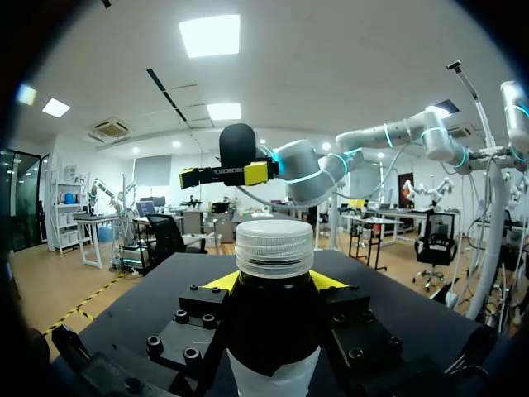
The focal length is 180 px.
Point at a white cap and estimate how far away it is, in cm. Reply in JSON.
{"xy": [274, 248], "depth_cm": 8.0}
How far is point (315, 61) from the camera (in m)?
1.42
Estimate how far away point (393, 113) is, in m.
2.25
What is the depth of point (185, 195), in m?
4.43
